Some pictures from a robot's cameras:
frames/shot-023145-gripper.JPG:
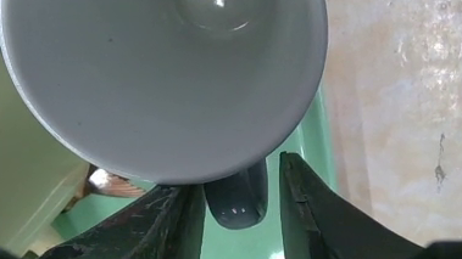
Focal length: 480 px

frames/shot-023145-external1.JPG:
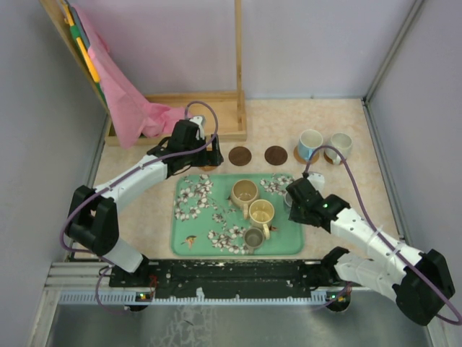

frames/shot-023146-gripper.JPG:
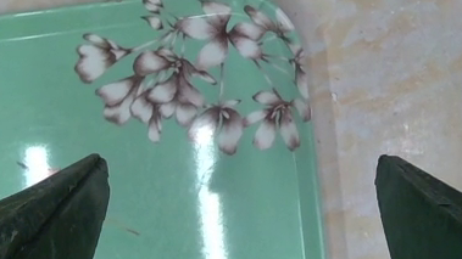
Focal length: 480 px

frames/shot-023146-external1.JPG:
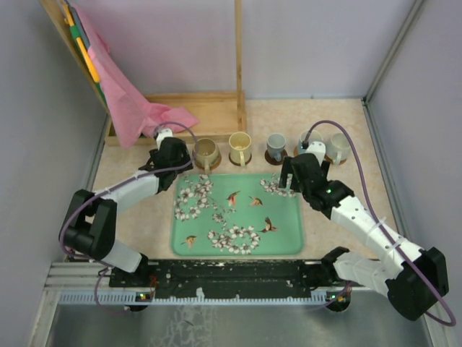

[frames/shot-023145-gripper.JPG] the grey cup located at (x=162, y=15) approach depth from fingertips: 0.024 m.
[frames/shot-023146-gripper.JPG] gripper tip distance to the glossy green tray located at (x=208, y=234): 0.142 m.
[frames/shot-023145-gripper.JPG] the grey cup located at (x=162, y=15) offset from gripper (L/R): 0.022 m to the left.
